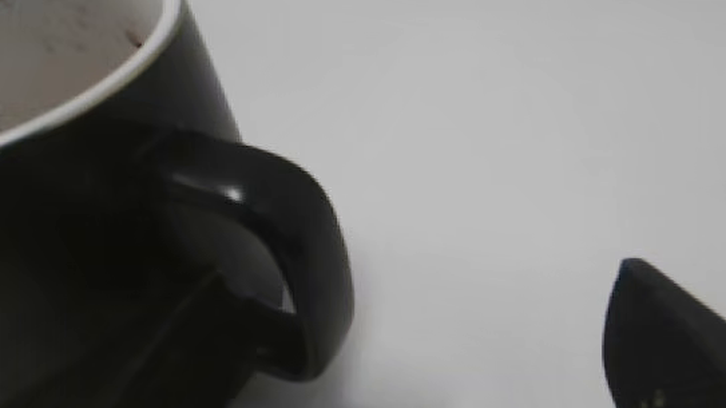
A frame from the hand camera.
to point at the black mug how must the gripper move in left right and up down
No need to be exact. 5cm left; 2cm up
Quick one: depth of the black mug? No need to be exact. 11cm
